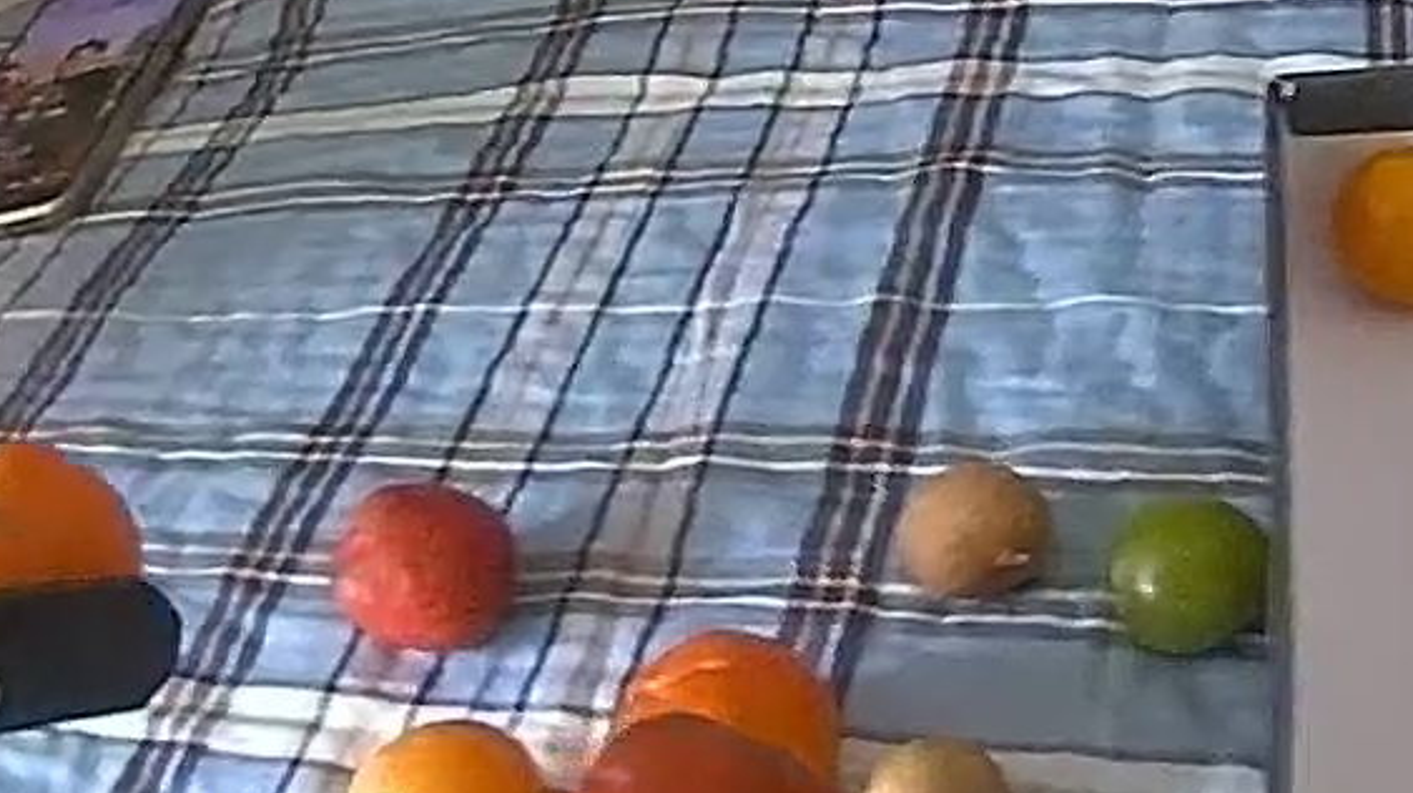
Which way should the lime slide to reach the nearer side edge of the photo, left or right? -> right
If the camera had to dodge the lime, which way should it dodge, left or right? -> left
